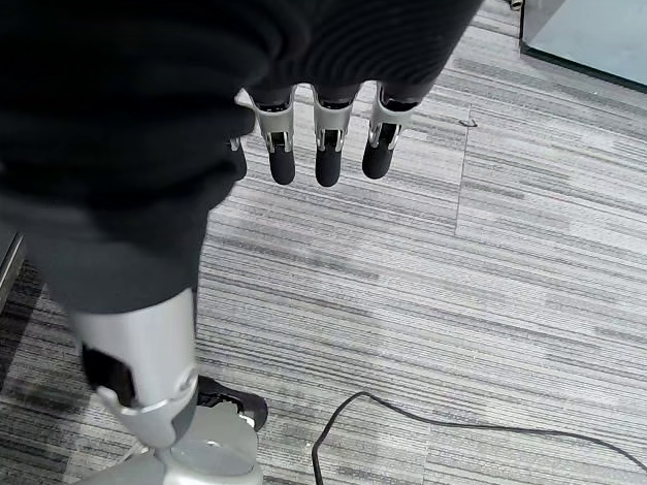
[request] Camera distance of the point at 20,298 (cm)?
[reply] 48.4 centimeters
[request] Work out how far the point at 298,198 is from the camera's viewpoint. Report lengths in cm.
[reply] 59.7 centimeters
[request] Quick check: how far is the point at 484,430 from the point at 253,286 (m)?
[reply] 0.446 meters
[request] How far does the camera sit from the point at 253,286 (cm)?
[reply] 54.1 centimeters
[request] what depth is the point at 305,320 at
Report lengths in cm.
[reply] 53.8 centimeters
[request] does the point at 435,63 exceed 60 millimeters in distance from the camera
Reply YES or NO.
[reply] YES
